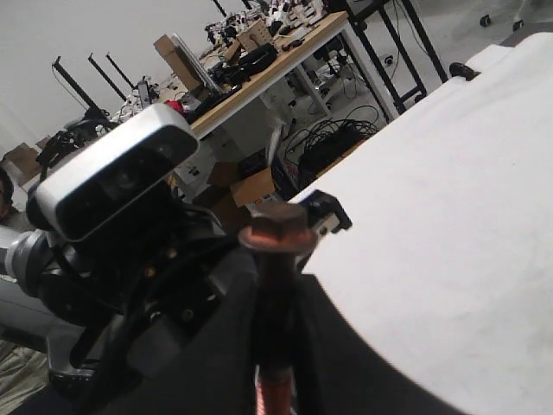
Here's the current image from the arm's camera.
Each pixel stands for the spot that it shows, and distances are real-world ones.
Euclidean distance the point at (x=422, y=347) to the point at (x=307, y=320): 32.3 cm
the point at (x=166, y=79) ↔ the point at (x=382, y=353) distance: 362.4 cm
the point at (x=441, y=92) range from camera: 71.6 cm
